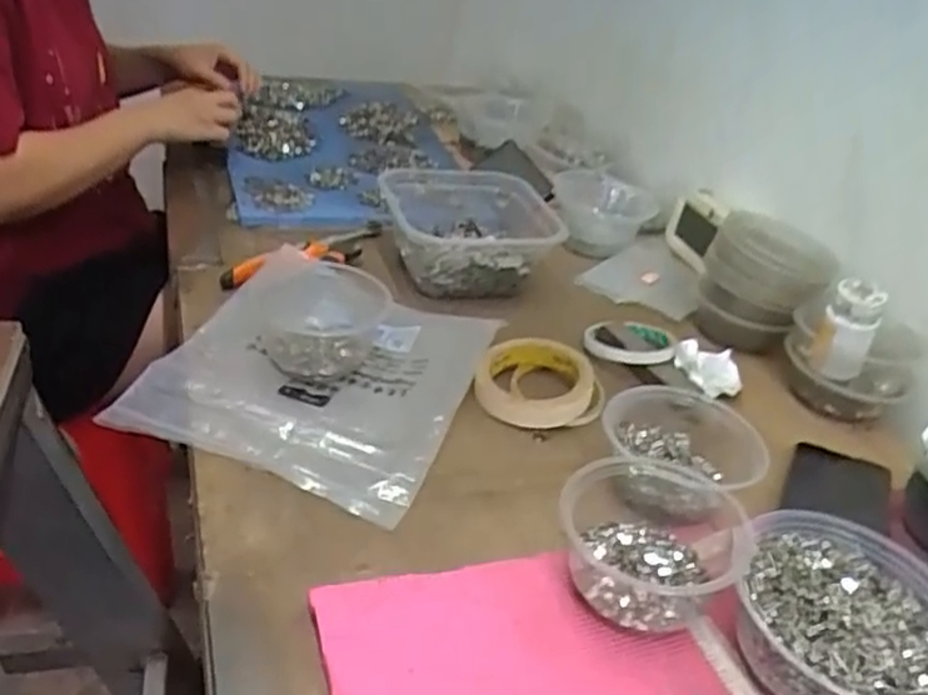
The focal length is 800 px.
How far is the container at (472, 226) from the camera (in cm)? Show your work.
Endpoints: (393, 232), (567, 232)
True size ≈ 18.7 cm
Size in the image = 567 − 393 = 174 px
Depth = focal length × true size ÷ size in the image = 800 × 18.7 ÷ 174 = 86.0 cm
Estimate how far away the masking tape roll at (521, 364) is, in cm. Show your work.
Endpoints: (474, 389), (603, 389)
True size ≈ 11.2 cm
Size in the image = 603 − 474 = 129 px
Depth = focal length × true size ÷ size in the image = 800 × 11.2 ÷ 129 = 69.5 cm
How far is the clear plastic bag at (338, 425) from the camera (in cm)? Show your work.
Endpoints: (130, 386), (419, 490)
True size ≈ 25.6 cm
Size in the image = √((419 − 130)² + (490 − 386)²) = 307 px
Depth = focal length × true size ÷ size in the image = 800 × 25.6 ÷ 307 = 66.7 cm
